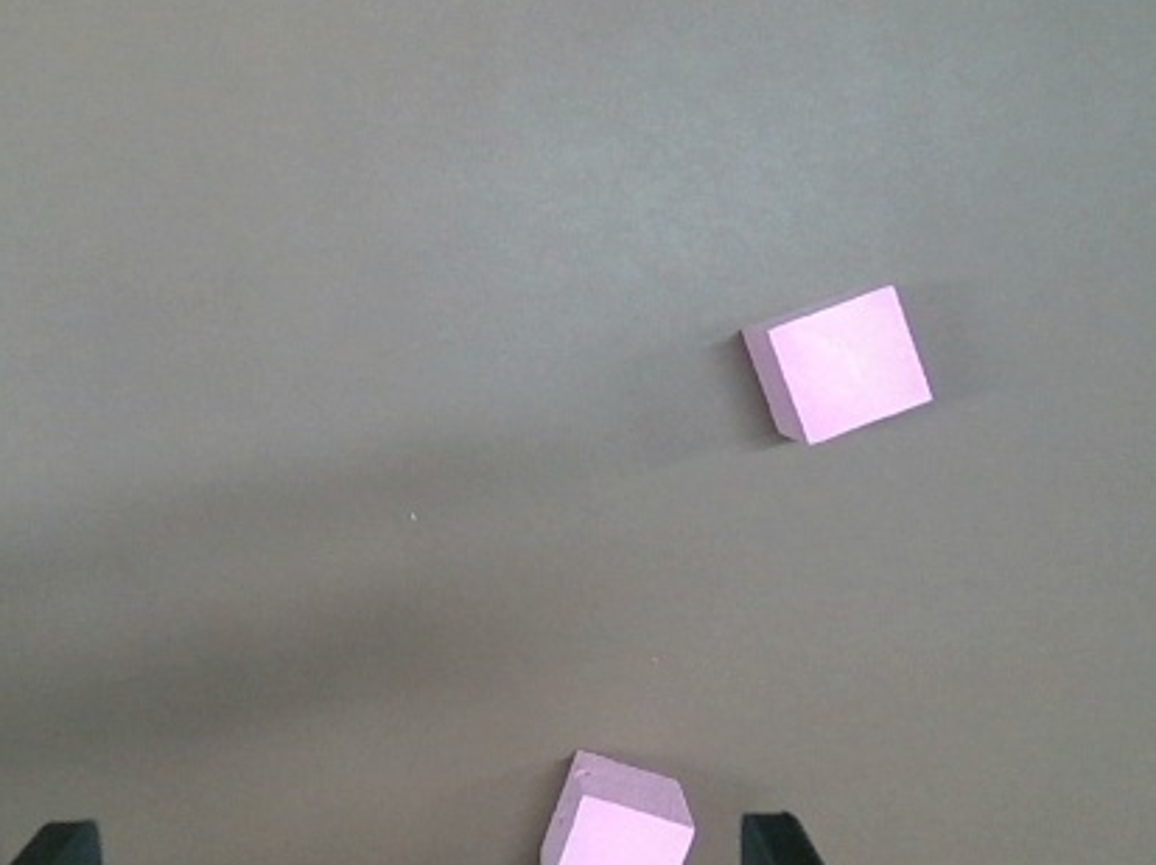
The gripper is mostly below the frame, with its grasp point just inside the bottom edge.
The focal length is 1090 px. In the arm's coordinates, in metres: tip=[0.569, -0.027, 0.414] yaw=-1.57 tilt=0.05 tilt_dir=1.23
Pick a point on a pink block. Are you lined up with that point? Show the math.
Pink block: at (622, 830)
Spot straight below the gripper: (504, 469)
Offset right in the picture: about 0.058 m
Offset up in the picture: about -0.174 m
Picture right, in the arm's axes = (cos(yaw), sin(yaw)) = (cos(-1.57), sin(-1.57)) = (0.001, -1.000)
Picture up, in the arm's axes = (-sin(yaw), cos(yaw)) = (1.000, 0.001)
Move = offset right * picture right + offset up * picture up = 0.058 * (0.001, -1.000) + (-0.174) * (1.000, 0.001) = (-0.174, -0.058) m
New position = tip + move = (0.569, -0.027) + (-0.174, -0.058) = (0.395, -0.085) m
Distance to move = sqrt((-0.174)^2 + (-0.058)^2) = 0.183 m
Lined up (within 0.02 m)? 0.183 >= 0.02, so no
